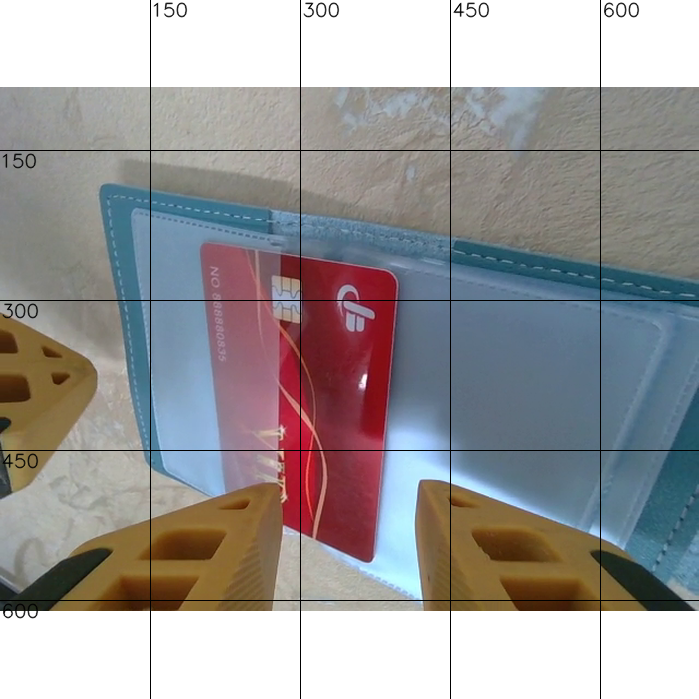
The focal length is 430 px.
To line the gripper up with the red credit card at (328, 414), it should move 0.6 centimeters to the left and 0.7 centimeters up.
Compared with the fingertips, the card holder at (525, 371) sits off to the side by 3.6 centimeters to the right.
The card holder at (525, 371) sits 8.8 centimeters from the camera.
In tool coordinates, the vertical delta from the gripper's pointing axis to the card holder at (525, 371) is 2.8 centimeters up.
